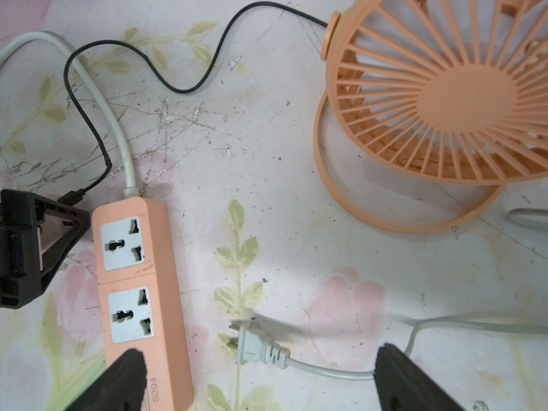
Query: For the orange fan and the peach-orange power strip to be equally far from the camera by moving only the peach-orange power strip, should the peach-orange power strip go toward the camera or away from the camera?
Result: toward the camera
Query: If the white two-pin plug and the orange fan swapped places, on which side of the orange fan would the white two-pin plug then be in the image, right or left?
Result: right
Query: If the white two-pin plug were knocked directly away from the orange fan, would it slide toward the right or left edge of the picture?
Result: left
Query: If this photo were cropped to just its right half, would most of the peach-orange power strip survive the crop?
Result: no
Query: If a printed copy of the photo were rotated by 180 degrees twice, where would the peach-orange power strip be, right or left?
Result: left
